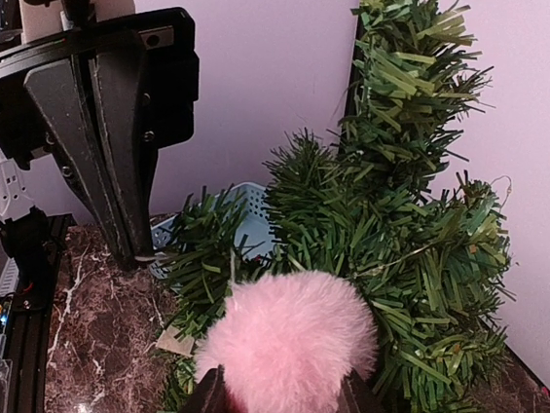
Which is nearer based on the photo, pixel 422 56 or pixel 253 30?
pixel 422 56

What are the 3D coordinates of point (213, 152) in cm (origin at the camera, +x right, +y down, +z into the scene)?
(-14.4, -12.7, 77.0)

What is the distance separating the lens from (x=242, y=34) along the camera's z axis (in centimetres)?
65.7

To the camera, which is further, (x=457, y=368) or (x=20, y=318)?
(x=20, y=318)

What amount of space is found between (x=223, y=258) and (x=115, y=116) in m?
0.07

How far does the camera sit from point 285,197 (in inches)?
6.60

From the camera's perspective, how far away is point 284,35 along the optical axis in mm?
694

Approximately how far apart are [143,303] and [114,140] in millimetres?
467

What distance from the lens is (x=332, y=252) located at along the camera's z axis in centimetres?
13.8

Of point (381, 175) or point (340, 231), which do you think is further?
point (340, 231)

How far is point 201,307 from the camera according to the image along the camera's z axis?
12.6 centimetres

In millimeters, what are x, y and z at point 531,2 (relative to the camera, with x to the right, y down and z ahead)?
(413, -333, 356)

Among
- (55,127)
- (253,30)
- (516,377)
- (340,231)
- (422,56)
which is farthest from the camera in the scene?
(253,30)

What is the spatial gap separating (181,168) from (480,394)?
0.74 m

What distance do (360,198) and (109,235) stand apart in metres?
0.09

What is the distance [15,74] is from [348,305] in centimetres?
14.3

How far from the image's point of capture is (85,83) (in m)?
0.10

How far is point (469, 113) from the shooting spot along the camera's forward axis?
530 millimetres

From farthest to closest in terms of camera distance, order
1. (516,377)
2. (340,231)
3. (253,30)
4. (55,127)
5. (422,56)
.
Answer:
(253,30), (516,377), (340,231), (55,127), (422,56)

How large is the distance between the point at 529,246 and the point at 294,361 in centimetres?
55.6

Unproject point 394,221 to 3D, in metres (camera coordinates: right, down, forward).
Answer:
(0.040, 0.005, 0.107)

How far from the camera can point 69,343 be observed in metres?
0.40

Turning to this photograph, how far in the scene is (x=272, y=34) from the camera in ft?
2.24
